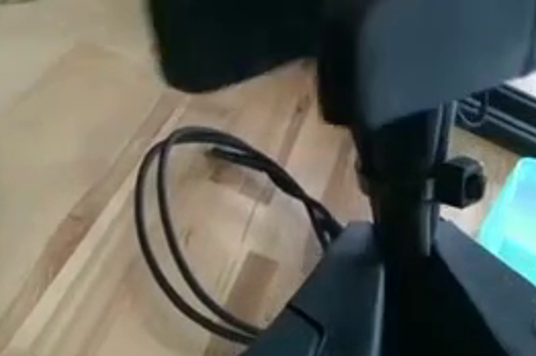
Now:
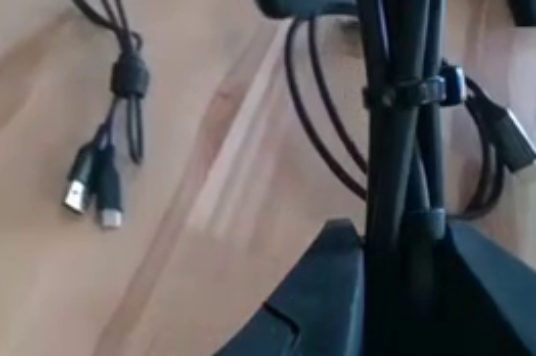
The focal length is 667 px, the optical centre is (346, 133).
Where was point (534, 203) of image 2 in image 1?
hidden
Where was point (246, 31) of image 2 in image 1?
[108, 158]
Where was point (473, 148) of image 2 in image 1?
hidden
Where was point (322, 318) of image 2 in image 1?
on the gripper
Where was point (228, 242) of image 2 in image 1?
out of view
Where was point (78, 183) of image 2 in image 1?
out of view
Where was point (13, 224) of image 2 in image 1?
out of view
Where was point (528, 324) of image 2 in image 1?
on the gripper
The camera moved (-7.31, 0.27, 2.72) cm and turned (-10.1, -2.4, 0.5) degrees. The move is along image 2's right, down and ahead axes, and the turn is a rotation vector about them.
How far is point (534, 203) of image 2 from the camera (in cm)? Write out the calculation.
Same point in image 1: hidden, so can't triangulate
Depth: about 39.6 cm
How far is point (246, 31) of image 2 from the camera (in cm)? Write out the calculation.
Same point in image 1: (108, 158)
Lens distortion: small
With the camera's turn undone = (108, 158) rotated by (10.1, 2.4, -0.5) degrees = (137, 42)
Parallax in x = 137 - 246 = -109 px
Pixels from centre = 137 - 346 = -209 px
Depth = (focal length * move right - pixels from centre * move ahead) / parallax = (667 * (-7.31) - (-209) * 2.72) / (-109) = (-4875.77 - (-568.48)) / (-109) = -4307.29 / (-109) = 39.5 cm
